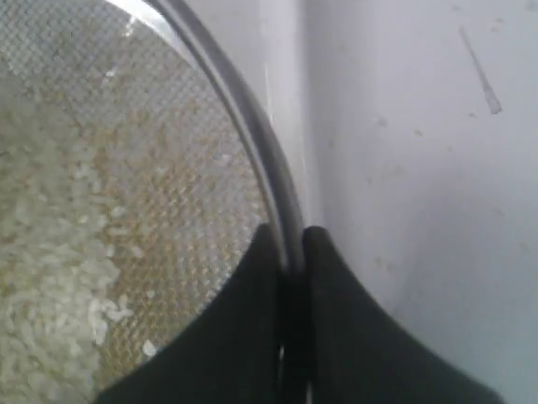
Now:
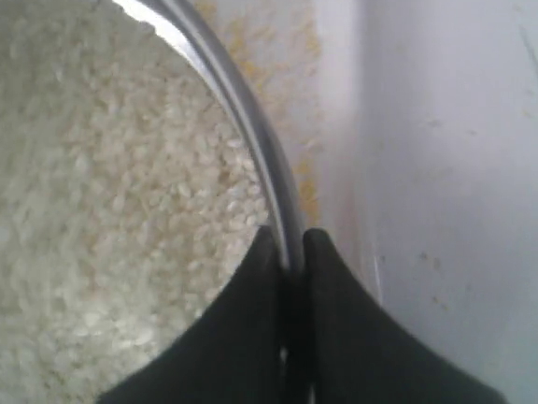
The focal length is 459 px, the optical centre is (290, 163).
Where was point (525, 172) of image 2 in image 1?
[468, 171]
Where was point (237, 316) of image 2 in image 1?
on the gripper
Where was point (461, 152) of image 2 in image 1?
[406, 152]
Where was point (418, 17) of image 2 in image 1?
[361, 18]
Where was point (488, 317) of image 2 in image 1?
[435, 318]
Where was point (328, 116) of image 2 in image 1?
[273, 117]
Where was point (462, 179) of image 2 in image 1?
[407, 178]
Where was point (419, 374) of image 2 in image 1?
on the gripper
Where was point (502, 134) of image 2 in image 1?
[445, 133]
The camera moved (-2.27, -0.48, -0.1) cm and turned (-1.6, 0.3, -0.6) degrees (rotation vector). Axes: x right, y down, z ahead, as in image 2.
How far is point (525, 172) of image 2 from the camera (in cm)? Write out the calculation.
Match in image 1: (468, 171)
Lens distortion: small
Corrected for the turn = (468, 171) rotated by (1.6, -0.3, 0.6) degrees = (465, 160)
Parallax in x = 465 - 525 = -60 px
Pixels from centre = 465 - 290 = 175 px
Depth = (focal length · move right - pixels from centre · move ahead) / parallax = (459 · (-2.27) - 175 · (-0.1)) / (-60) = (-1041.93 - (-17.5)) / (-60) = -1024.43 / (-60) = 17.1 cm
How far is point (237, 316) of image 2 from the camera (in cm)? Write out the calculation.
Match in image 1: it moves with the camera, so can't triangulate
Depth ≈ 8.3 cm
